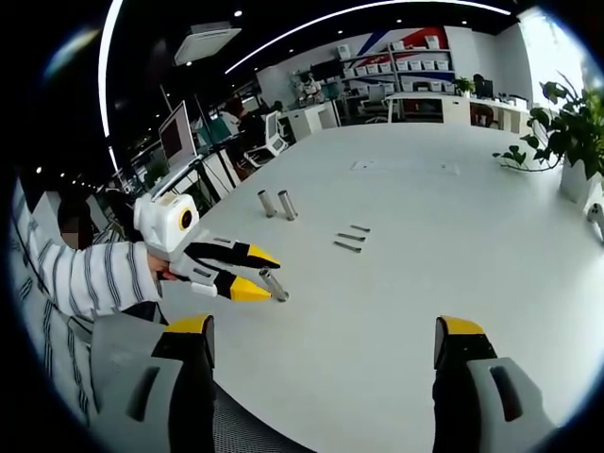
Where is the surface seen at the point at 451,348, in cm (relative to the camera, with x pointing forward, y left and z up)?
(5.9, -5.8, -5.0)

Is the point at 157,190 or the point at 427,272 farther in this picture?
the point at 157,190

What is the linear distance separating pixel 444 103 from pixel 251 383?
120.39 inches

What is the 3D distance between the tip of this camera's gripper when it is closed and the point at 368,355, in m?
0.109

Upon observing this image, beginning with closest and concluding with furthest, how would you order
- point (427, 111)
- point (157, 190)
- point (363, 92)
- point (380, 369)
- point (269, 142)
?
point (380, 369) < point (157, 190) < point (269, 142) < point (427, 111) < point (363, 92)

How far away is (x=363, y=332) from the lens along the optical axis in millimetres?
206

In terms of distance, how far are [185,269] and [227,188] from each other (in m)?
2.058

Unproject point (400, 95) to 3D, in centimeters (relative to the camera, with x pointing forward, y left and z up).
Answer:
(234.9, -132.3, 207.6)

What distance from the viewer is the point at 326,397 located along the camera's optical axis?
0.511ft

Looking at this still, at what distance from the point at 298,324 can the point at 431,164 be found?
496mm

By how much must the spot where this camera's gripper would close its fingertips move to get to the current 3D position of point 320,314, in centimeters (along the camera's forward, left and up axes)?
(11.6, -0.4, -4.6)

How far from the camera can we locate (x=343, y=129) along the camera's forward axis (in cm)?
98.0

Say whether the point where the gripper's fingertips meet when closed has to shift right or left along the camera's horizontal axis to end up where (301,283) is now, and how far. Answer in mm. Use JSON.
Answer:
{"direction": "left", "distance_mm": 23}

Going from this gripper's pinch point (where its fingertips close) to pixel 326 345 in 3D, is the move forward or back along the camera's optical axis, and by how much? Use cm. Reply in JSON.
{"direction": "forward", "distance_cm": 8.1}

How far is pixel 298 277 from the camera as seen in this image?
30.0cm

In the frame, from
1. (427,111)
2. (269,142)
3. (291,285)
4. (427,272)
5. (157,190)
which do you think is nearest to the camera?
(427,272)

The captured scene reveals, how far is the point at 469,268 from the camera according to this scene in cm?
21.3

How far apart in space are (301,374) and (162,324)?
312mm

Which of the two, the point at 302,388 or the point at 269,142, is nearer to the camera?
the point at 302,388

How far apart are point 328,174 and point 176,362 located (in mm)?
580

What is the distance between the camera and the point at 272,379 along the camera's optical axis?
0.606 ft

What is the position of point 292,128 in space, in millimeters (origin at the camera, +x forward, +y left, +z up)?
(3363, 414, 1897)

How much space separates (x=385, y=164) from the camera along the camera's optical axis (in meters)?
0.514

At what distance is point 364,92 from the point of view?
14.010ft

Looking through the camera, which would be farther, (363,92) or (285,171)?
(363,92)

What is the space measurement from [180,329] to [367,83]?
5766 mm

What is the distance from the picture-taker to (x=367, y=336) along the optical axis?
0.201m
